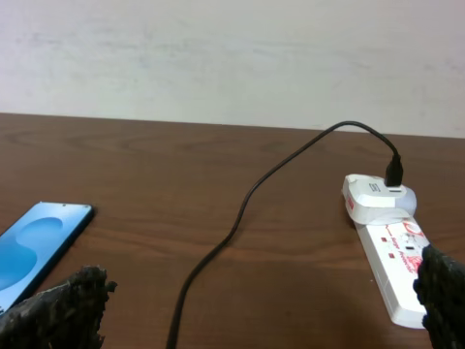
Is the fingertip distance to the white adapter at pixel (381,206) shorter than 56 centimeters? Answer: Yes
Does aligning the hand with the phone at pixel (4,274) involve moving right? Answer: No
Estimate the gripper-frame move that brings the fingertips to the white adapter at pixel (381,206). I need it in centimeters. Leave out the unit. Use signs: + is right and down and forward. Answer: 13.2, 9.3, 20.6
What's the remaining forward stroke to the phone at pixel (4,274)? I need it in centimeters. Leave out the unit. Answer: 14.3
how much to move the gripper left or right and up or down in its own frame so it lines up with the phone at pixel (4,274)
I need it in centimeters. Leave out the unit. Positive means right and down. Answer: -22.1, 12.8
